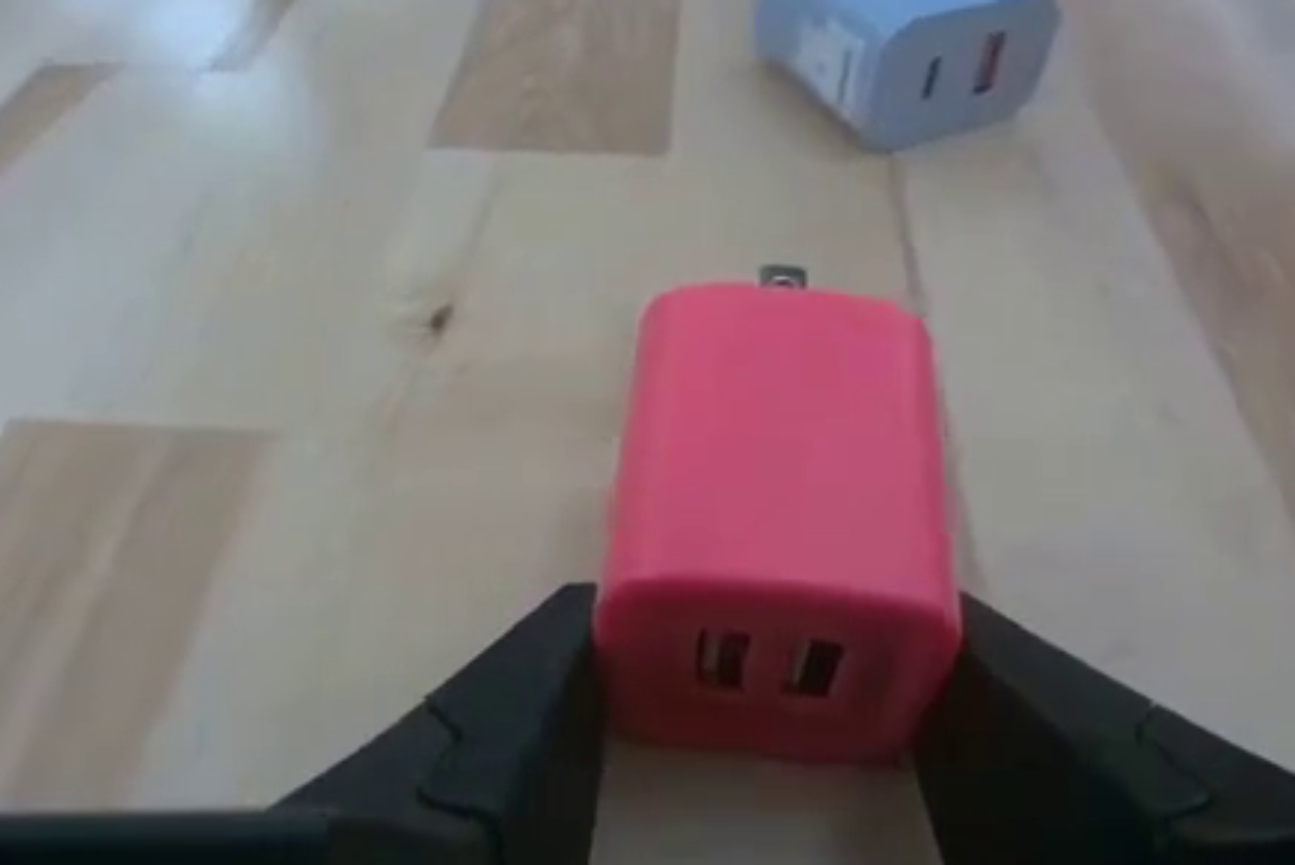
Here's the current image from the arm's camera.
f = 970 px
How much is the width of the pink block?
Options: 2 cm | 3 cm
3 cm
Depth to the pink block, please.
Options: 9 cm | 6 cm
9 cm
